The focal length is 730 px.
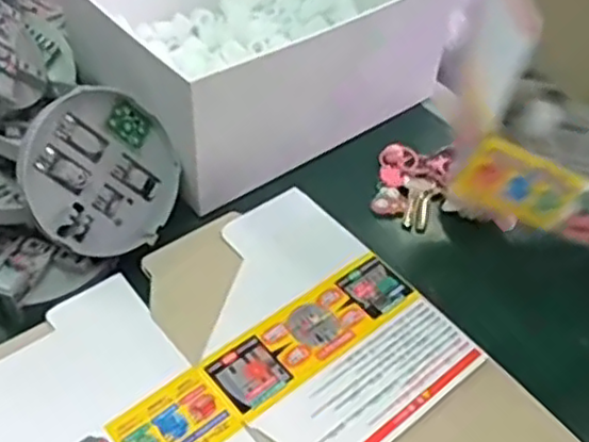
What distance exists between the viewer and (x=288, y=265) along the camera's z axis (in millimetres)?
456

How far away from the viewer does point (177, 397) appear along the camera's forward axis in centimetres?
39.0

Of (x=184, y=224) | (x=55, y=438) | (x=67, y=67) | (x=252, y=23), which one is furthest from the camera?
(x=252, y=23)

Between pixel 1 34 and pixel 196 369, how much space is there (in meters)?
0.27

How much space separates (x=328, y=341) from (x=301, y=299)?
3.2 cm

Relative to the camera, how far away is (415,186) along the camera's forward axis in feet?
1.78

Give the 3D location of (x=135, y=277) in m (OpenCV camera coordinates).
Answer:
(-0.098, 0.035, 0.448)

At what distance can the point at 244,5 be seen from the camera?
64.1cm

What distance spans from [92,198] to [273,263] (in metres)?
0.12

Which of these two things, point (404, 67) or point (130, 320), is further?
point (404, 67)

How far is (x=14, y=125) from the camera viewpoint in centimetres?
49.7

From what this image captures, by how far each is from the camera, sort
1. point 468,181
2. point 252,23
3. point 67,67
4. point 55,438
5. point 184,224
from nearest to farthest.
1. point 55,438
2. point 468,181
3. point 184,224
4. point 67,67
5. point 252,23

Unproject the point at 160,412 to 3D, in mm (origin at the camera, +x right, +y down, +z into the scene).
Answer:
(-70, 100, 384)

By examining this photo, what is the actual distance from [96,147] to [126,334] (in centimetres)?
12.7

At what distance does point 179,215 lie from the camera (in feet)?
1.70

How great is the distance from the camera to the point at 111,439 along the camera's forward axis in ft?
1.22

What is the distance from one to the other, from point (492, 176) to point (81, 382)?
24.9cm

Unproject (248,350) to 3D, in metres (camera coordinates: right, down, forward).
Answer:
(-0.026, 0.073, 0.413)

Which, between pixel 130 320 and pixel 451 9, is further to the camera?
pixel 451 9

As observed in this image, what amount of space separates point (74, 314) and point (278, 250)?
130 millimetres

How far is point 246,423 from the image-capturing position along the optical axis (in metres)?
0.38

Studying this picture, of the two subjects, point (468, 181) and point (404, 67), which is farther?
point (404, 67)

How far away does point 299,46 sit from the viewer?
638 millimetres
